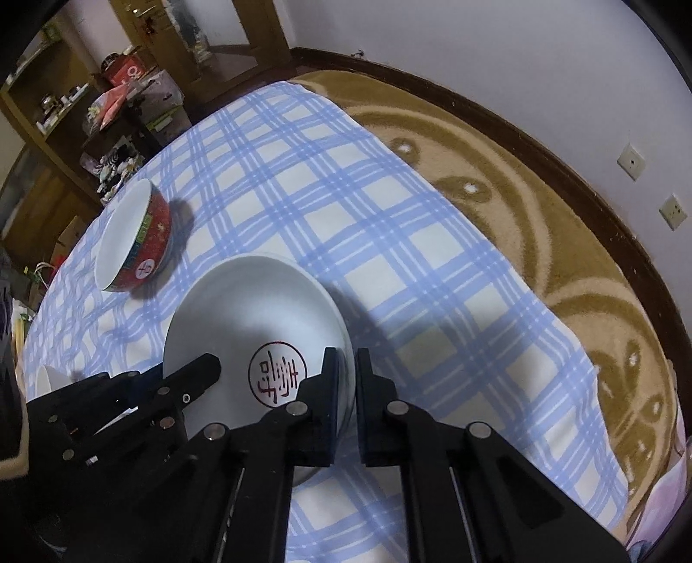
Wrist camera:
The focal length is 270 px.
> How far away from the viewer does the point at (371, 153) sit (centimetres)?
Estimated at 21.8 centimetres.
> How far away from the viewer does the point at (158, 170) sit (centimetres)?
Estimated at 28.1 centimetres.
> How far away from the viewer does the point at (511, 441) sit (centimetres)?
Estimated at 11.5 centimetres.
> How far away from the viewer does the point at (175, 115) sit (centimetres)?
Estimated at 101.3 centimetres.
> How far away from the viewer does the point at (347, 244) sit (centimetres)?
Estimated at 18.1 centimetres.
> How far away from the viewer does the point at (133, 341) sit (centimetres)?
Estimated at 18.3 centimetres.
